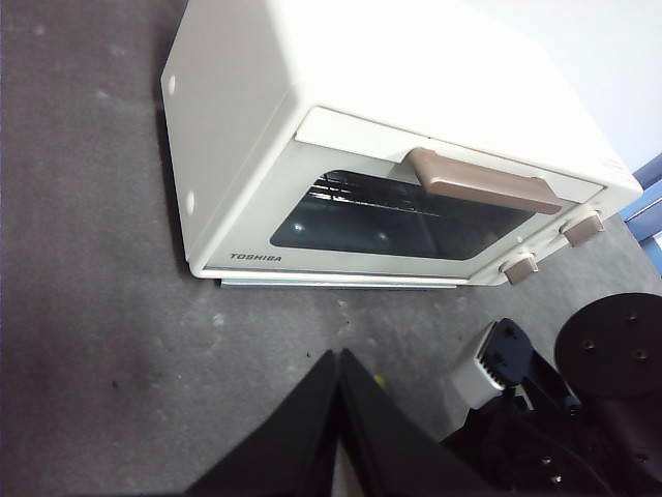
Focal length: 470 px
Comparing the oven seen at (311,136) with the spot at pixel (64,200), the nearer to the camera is the oven seen at (311,136).
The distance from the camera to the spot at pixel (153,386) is 31.1 cm.
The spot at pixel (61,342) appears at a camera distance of 29.6 cm.
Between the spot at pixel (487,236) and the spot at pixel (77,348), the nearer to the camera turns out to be the spot at pixel (77,348).
